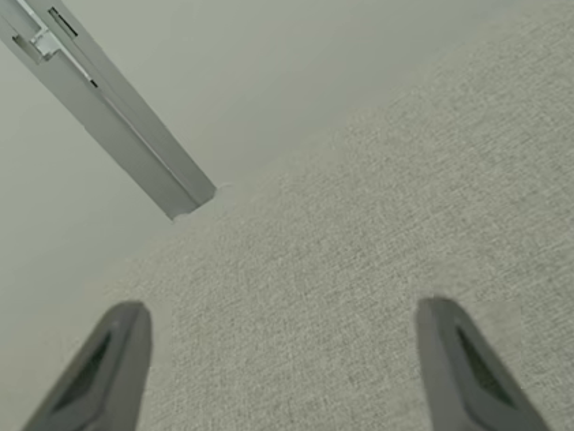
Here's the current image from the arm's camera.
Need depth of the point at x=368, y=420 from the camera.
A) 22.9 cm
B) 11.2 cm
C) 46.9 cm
A) 22.9 cm

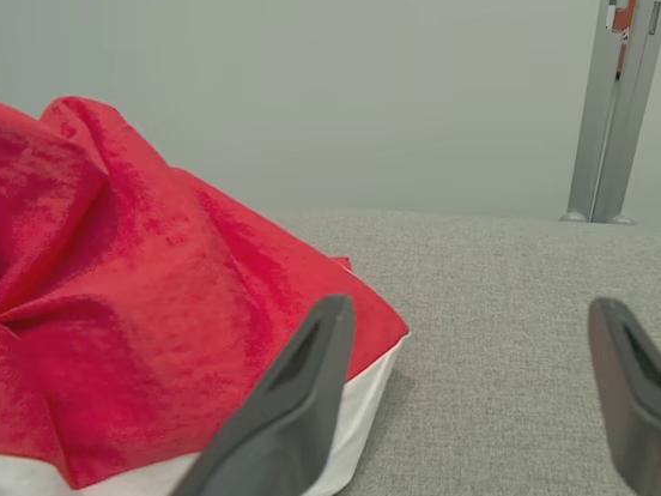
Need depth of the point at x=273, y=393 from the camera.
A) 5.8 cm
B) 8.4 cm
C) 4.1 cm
B) 8.4 cm

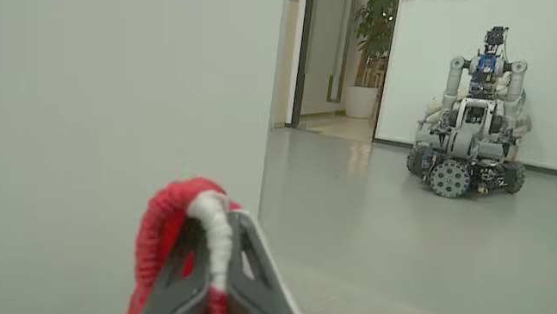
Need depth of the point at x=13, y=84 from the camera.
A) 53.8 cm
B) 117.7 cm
A) 53.8 cm

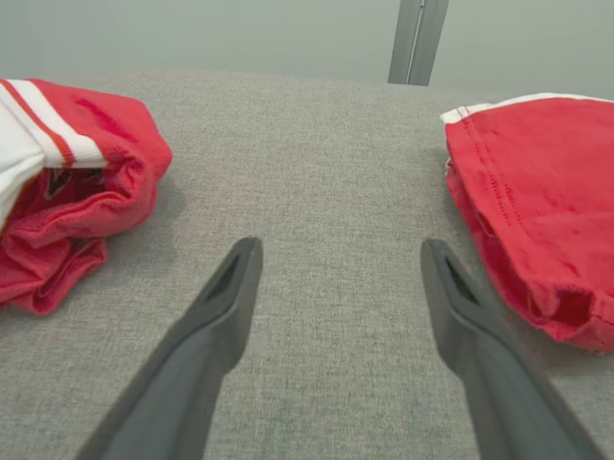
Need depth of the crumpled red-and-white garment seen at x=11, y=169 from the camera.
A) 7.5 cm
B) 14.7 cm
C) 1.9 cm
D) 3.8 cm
B) 14.7 cm

